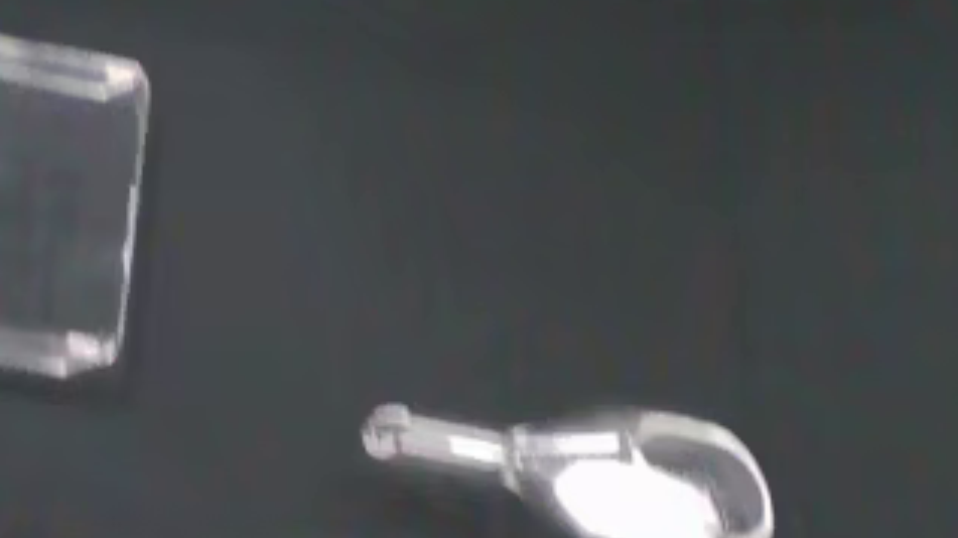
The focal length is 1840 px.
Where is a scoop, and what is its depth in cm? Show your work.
Position in the image: (602, 482)
Edges: (364, 433), (771, 509)
Apparent span = sqrt((771 - 364)^2 + (509 - 433)^2) = 414 px
Physical span: about 10.7 cm
Depth = focal length * physical span / apparent span = 1840 * 10.7 / 414 = 47.6 cm
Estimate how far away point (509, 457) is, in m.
0.466
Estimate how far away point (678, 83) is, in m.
0.565
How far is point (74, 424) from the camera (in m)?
0.445
